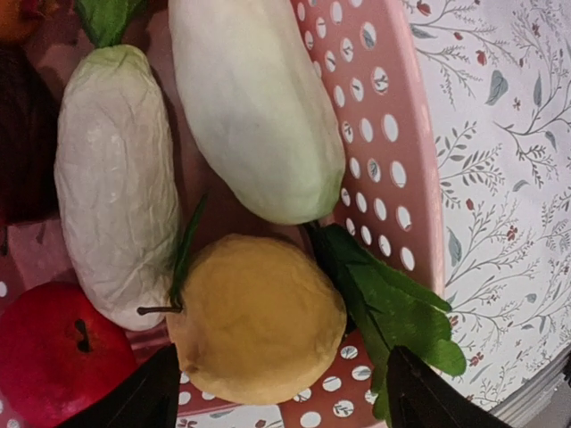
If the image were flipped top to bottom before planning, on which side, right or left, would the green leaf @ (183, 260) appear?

Left.

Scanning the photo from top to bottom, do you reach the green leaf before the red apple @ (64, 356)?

Yes.

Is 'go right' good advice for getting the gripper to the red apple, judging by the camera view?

No.

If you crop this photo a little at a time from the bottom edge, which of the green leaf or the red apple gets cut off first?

The red apple.

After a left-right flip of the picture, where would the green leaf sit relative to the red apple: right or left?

Left.

